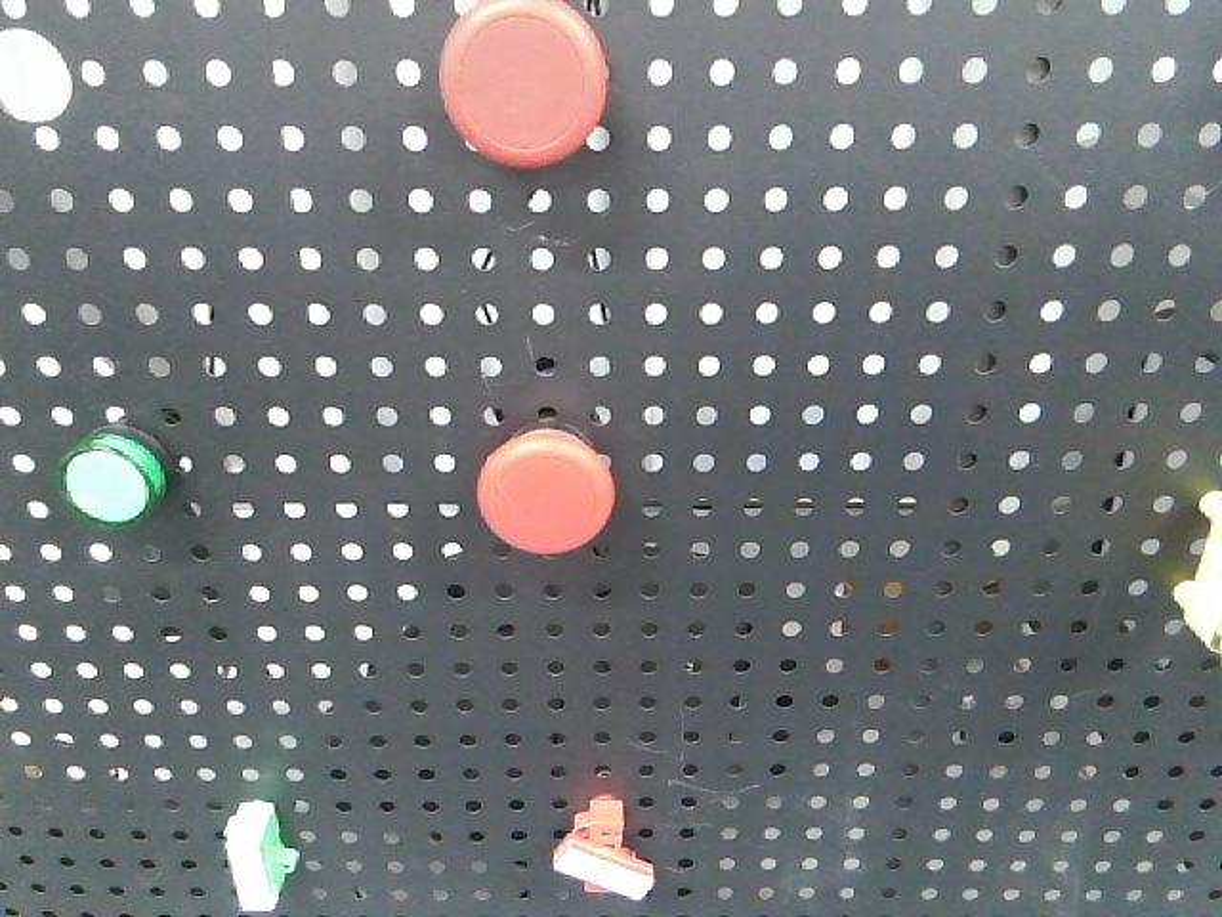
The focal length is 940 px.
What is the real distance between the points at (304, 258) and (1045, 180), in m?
0.201
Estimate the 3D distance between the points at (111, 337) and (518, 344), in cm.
11.6
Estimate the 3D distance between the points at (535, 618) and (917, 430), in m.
0.135
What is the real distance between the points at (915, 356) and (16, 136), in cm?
24.8
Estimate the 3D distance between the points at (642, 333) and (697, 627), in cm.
10.4
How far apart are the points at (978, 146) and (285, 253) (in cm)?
18.8
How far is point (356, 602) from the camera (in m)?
0.307
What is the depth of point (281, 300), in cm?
26.2
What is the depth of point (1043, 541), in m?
0.300
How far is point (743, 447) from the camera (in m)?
0.282
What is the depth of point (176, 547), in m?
0.300
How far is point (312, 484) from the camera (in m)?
0.287
